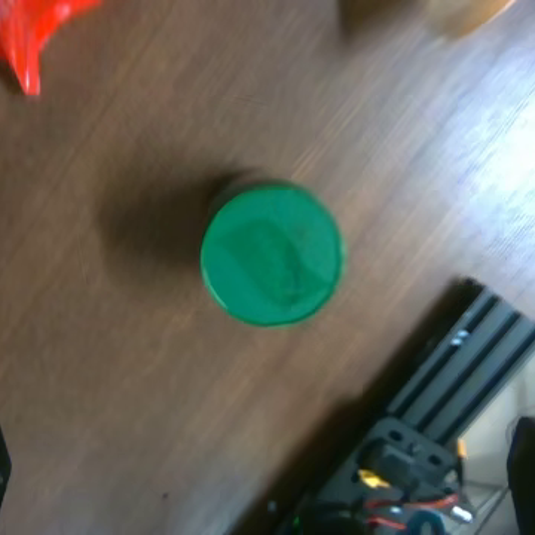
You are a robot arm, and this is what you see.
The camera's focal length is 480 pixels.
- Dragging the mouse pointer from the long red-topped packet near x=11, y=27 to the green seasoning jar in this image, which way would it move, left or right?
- Right
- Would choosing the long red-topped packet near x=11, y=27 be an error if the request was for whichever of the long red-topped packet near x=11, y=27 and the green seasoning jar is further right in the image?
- Yes
